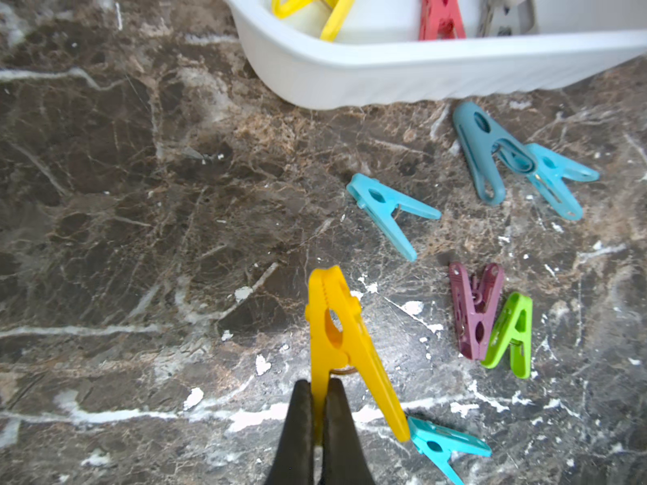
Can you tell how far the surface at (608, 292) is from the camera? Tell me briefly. From the lens, the surface at (608, 292) is about 196 mm away.
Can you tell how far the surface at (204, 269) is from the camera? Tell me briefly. From the lens, the surface at (204, 269) is about 143 mm away.
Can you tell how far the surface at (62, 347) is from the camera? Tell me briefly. From the lens, the surface at (62, 347) is about 131 mm away.
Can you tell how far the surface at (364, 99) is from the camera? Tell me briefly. From the lens, the surface at (364, 99) is about 137 mm away.
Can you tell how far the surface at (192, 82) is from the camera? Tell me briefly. From the lens, the surface at (192, 82) is about 140 mm away.
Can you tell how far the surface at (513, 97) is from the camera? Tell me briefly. From the lens, the surface at (513, 97) is about 179 mm away.
